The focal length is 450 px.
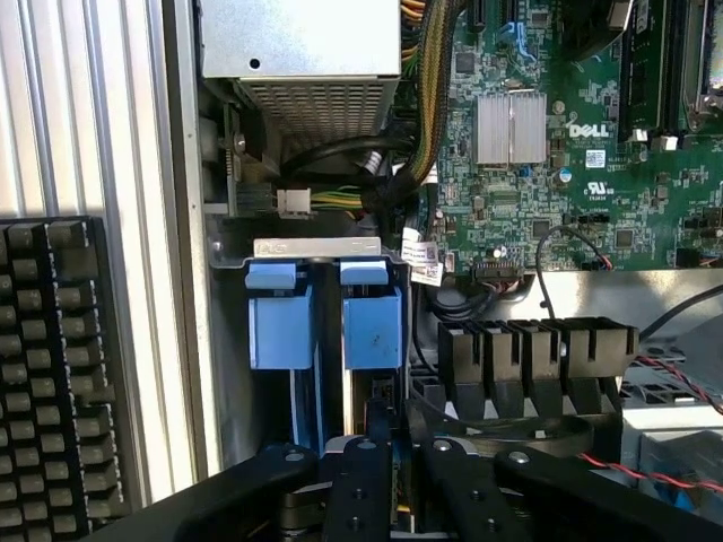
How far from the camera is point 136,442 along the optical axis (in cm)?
32.5

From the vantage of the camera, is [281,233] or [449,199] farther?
[449,199]

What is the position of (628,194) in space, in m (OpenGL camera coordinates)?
(0.180, 0.055, -0.297)

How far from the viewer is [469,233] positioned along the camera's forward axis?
11.66 inches

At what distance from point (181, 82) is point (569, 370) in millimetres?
219

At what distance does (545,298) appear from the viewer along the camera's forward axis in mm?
284

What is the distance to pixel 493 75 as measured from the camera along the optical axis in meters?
0.283

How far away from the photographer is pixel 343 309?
159mm

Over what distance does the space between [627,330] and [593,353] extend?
0.021 m

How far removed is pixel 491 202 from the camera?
0.964ft

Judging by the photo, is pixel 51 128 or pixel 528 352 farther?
pixel 51 128

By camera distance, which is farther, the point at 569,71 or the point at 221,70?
the point at 569,71

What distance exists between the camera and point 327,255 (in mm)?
157

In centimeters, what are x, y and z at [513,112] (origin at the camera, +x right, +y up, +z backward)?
(9.6, 10.3, -27.9)

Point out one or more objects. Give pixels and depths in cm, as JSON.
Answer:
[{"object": "disk", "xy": [371, 322], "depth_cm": 16.0}, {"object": "board", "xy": [564, 146], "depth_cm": 29.0}]

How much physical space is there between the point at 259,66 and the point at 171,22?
0.028m

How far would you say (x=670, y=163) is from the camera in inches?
11.61

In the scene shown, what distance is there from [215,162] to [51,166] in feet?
0.706
